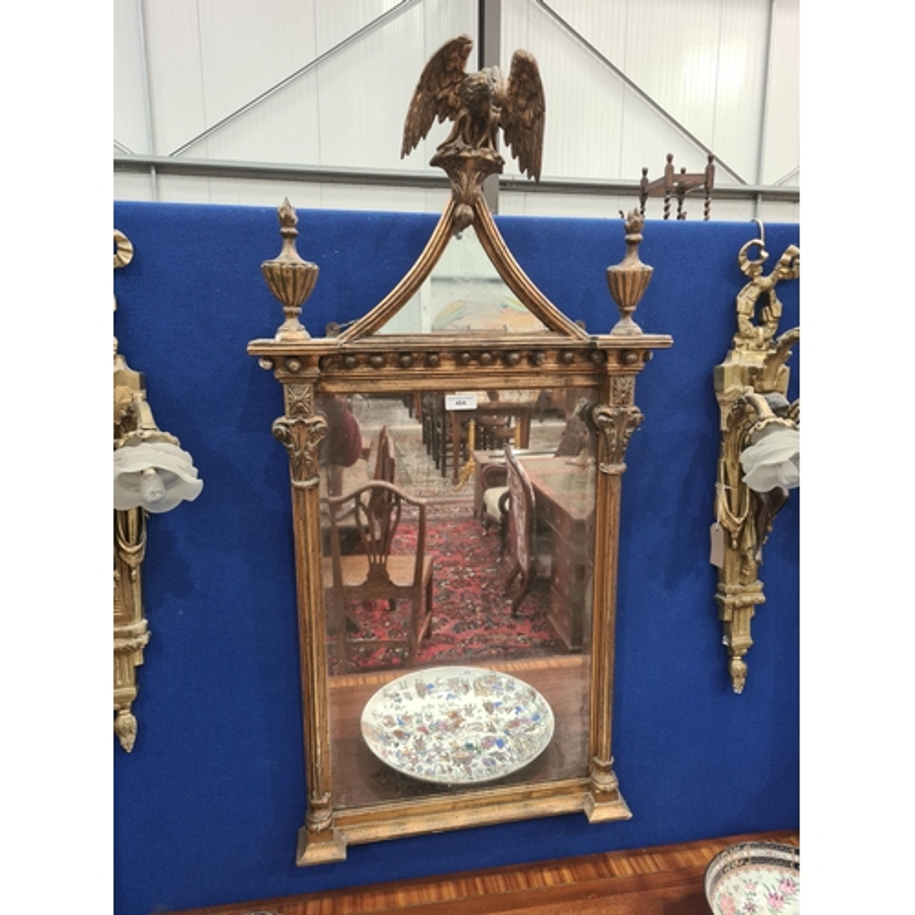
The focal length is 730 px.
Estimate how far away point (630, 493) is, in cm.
103.2
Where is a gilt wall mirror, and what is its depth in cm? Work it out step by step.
Pixel: (454, 513)
Edges: (447, 828), (469, 44)
Size in the image = sqrt((469 - 447)^2 + (828 - 44)^2) = 784 px
Physical size: about 103.0 cm
Depth = focal length * physical size / size in the image = 730 * 103.0 / 784 = 95.9 cm
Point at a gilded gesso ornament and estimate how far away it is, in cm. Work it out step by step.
Pixel: (738, 432)
Edges: (734, 688), (764, 231)
Size in the image = sqrt((764 - 734)^2 + (688 - 231)^2) = 458 px
Physical size: about 63.8 cm
Depth = focal length * physical size / size in the image = 730 * 63.8 / 458 = 101.7 cm
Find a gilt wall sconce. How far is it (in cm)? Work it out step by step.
Pixel: (132, 504)
Edges: (129, 240), (129, 749)
Size in the image = 749 - 240 = 509 px
Physical size: about 59.1 cm
Depth = focal length * physical size / size in the image = 730 * 59.1 / 509 = 84.8 cm
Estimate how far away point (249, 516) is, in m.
0.947
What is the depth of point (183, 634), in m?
0.952
